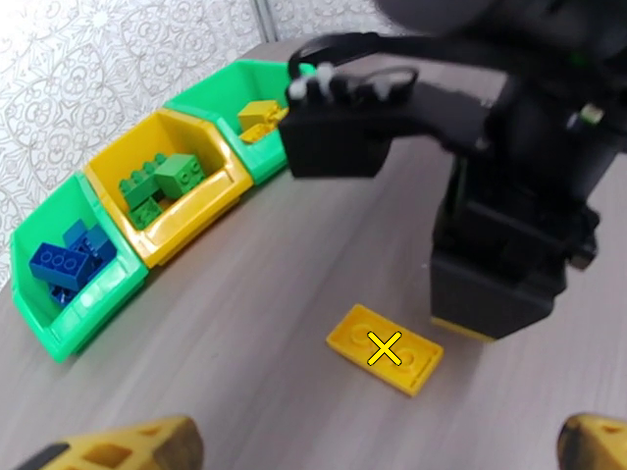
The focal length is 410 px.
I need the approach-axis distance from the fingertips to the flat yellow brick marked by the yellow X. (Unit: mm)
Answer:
127 millimeters.
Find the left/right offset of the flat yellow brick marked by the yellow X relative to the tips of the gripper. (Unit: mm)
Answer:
6 millimeters to the right.
